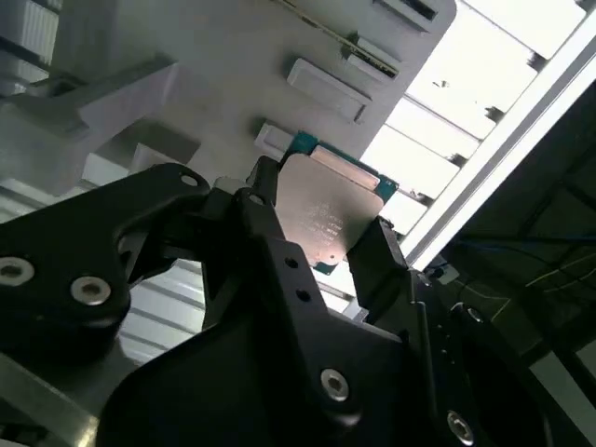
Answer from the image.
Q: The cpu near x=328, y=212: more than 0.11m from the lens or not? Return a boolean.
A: true
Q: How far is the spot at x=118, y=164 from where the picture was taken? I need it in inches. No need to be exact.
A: 11in
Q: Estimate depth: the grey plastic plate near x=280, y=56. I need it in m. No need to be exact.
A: 0.24m
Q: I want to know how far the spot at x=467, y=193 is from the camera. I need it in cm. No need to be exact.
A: 30cm
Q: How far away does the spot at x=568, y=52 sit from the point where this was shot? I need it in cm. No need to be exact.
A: 24cm
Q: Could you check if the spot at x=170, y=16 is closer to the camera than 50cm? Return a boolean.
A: true
